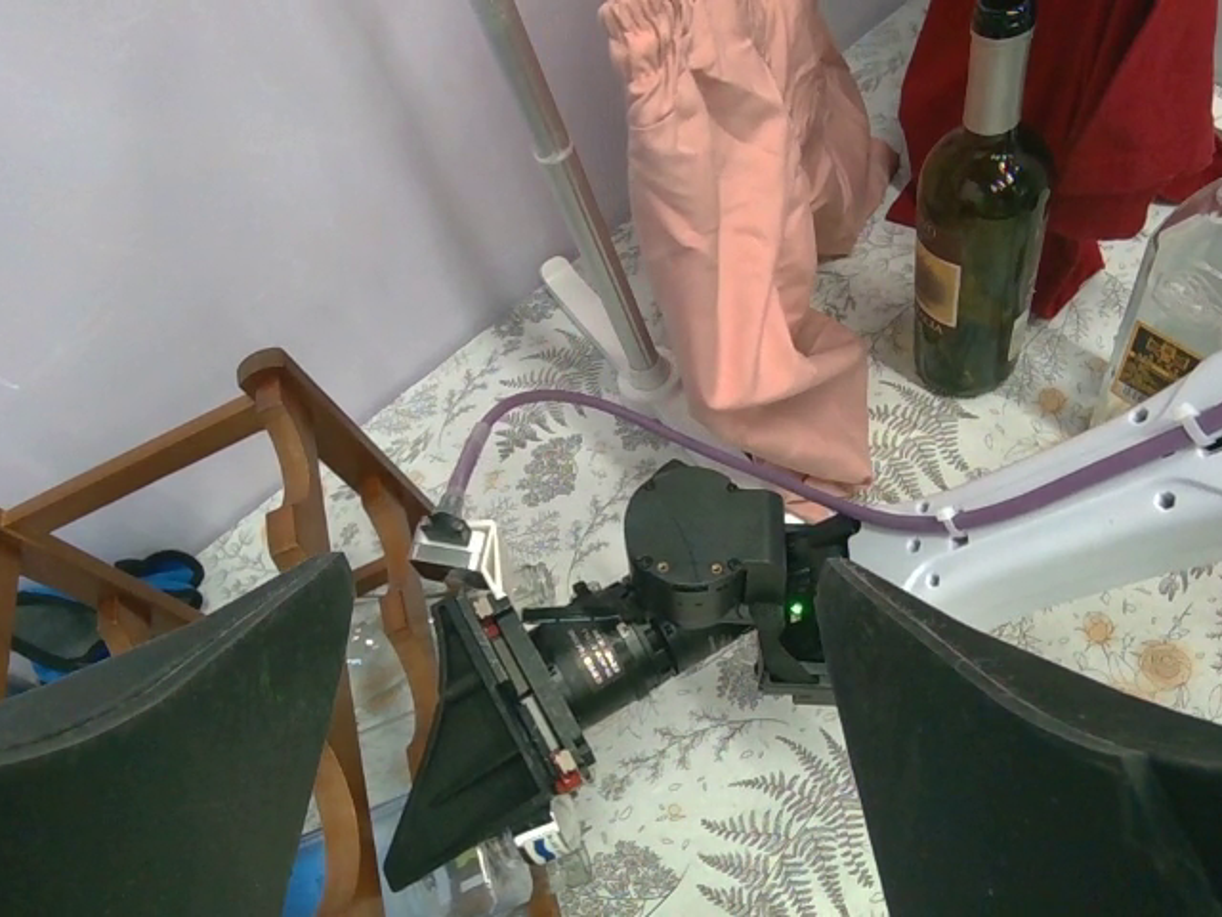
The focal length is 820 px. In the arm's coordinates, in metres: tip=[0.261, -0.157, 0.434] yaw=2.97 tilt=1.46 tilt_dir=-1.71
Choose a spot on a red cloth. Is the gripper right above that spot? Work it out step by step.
Red cloth: pixel (1121, 56)
Spot straight below the gripper: (800, 872)
Offset right in the picture ~ 0.228 m
Offset up in the picture ~ 0.337 m
Picture right, in the arm's axes = (cos(yaw), sin(yaw)) = (cos(2.97), sin(2.97)) = (-0.985, 0.171)
Picture up, in the arm's axes = (-sin(yaw), cos(yaw)) = (-0.171, -0.985)
Move = offset right * picture right + offset up * picture up = 0.228 * (-0.985, 0.171) + 0.337 * (-0.171, -0.985) = (-0.282, -0.293) m
Target = tip + move = (0.261, -0.157) + (-0.282, -0.293) = (-0.021, -0.450) m
Distance to move = sqrt((-0.282)**2 + (-0.293)**2) = 0.407 m
Lined up (within 0.02 m)? 0.407 >= 0.02, so no
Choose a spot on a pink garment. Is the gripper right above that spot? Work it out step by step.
Pink garment: pixel (760, 167)
Spot straight below the gripper: (800, 872)
Offset right in the picture ~ 0.042 m (as if seen from straight overhead; perspective puts the point's pixel left of the landing spot)
Offset up in the picture ~ 0.290 m
Picture right, in the arm's axes = (cos(yaw), sin(yaw)) = (cos(2.97), sin(2.97)) = (-0.985, 0.171)
Picture up, in the arm's axes = (-sin(yaw), cos(yaw)) = (-0.171, -0.985)
Move = offset right * picture right + offset up * picture up = 0.042 * (-0.985, 0.171) + 0.290 * (-0.171, -0.985) = (-0.091, -0.278) m
Target = tip + move = (0.261, -0.157) + (-0.091, -0.278) = (0.170, -0.435) m
Distance to move = sqrt((-0.091)**2 + (-0.278)**2) = 0.293 m
Lined up (within 0.02 m)? 0.293 >= 0.02, so no
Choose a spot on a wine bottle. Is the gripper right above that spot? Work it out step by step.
Wine bottle: pixel (986, 170)
Spot straight below the gripper: (800, 872)
Offset right in the picture ~ 0.165 m
Offset up in the picture ~ 0.329 m
Picture right, in the arm's axes = (cos(yaw), sin(yaw)) = (cos(2.97), sin(2.97)) = (-0.985, 0.171)
Picture up, in the arm's axes = (-sin(yaw), cos(yaw)) = (-0.171, -0.985)
Move = offset right * picture right + offset up * picture up = 0.165 * (-0.985, 0.171) + 0.329 * (-0.171, -0.985) = (-0.219, -0.296) m
Target = tip + move = (0.261, -0.157) + (-0.219, -0.296) = (0.042, -0.453) m
Distance to move = sqrt((-0.219)**2 + (-0.296)**2) = 0.368 m
Lined up (within 0.02 m)? 0.368 >= 0.02, so no
